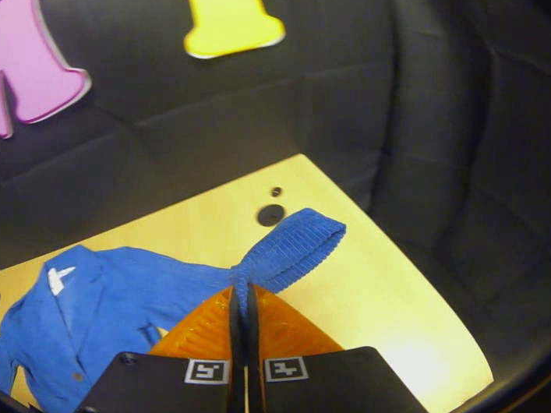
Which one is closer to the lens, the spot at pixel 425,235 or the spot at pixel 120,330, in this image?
the spot at pixel 120,330

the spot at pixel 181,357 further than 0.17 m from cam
no

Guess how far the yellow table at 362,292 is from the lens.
0.314 m

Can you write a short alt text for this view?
A robot gripper reaches over a tabletop where a piece of clothing is laid out, with a dark backdrop behind.

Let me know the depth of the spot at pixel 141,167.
0.411 m

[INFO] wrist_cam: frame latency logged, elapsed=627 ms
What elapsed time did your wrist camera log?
The log gives an elapsed time of 627 ms.

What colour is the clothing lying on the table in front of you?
Blue

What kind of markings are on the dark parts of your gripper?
They have square black-and-white tags, like fiducial markers.

